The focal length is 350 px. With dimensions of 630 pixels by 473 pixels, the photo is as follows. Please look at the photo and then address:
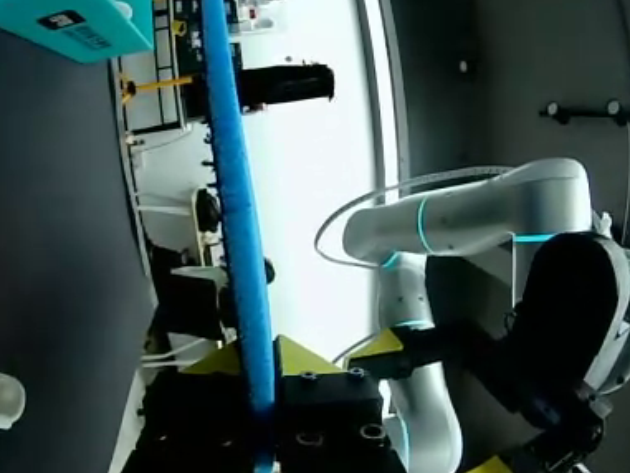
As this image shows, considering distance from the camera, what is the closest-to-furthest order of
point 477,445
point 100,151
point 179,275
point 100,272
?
point 100,272 → point 100,151 → point 179,275 → point 477,445

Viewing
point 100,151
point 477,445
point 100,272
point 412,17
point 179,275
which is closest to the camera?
point 100,272

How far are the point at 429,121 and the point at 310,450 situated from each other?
3.362m

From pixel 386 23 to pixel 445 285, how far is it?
266.2 cm

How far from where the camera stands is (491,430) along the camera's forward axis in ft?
9.918

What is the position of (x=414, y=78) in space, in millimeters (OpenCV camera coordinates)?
(957, -1423, 2909)

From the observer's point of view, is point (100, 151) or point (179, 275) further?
point (179, 275)

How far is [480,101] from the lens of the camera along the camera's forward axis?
2797 mm

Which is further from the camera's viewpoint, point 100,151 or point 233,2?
point 233,2

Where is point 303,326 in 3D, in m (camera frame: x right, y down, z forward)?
(-0.112, 1.000, 3.793)

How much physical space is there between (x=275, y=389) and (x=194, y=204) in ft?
8.759

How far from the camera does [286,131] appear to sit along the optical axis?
10.297ft

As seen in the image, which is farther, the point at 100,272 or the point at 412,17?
the point at 412,17

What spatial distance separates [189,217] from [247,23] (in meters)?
1.897

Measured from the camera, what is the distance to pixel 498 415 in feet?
9.703

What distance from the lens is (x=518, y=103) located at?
7.689 ft

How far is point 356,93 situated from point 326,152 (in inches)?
26.76

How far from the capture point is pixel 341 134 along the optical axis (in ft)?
10.851

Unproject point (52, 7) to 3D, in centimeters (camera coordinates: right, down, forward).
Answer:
(-29.8, -26.3, 25.2)

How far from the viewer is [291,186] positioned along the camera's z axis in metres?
3.297

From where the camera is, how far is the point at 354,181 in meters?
3.485

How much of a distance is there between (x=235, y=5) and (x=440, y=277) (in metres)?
3.246

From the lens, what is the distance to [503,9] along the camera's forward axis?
2111mm
